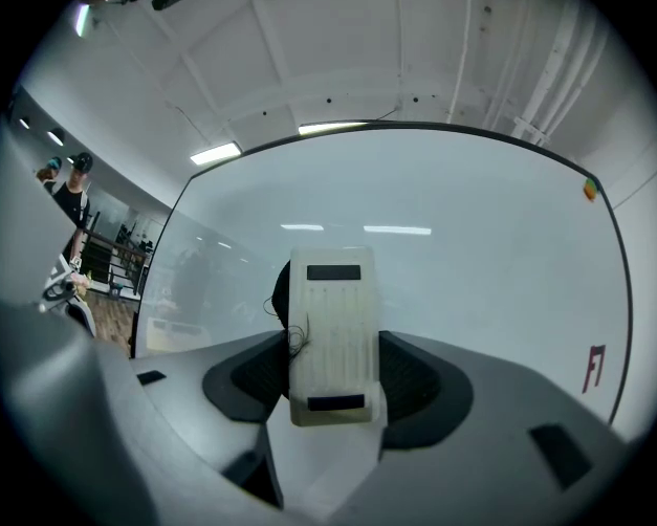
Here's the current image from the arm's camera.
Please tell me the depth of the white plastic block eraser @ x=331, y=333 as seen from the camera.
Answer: 0.082 metres
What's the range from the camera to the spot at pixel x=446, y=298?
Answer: 0.116 metres
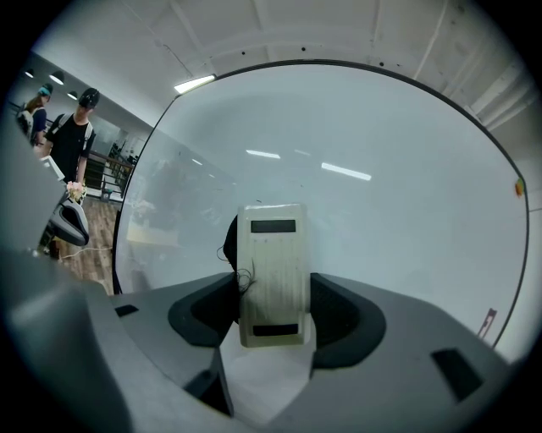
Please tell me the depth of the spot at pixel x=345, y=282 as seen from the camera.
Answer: 0.072 metres
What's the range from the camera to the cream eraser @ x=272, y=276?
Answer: 0.083 metres
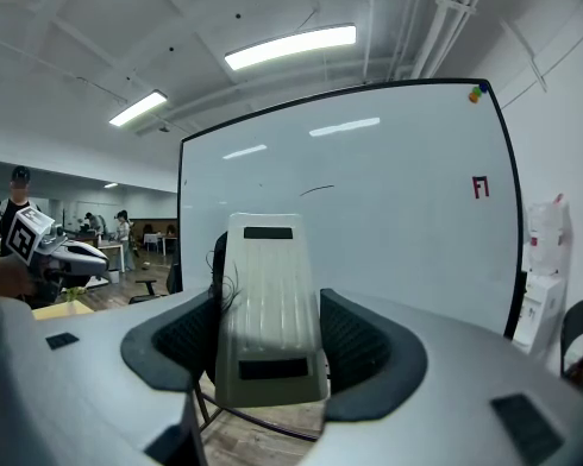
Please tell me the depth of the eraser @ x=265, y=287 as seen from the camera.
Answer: 0.096 metres
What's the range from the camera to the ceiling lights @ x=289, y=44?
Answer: 1.096 metres
